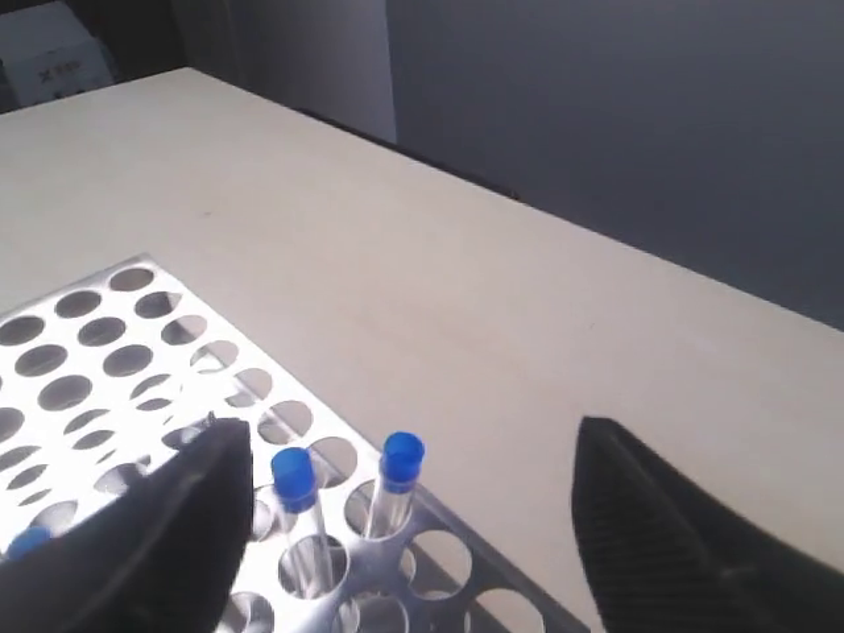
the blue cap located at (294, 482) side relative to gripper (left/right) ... Left
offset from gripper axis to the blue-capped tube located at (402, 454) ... Left 4mm, then down 35mm
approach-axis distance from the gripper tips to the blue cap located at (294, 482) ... 50mm
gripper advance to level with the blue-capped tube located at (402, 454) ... 54mm
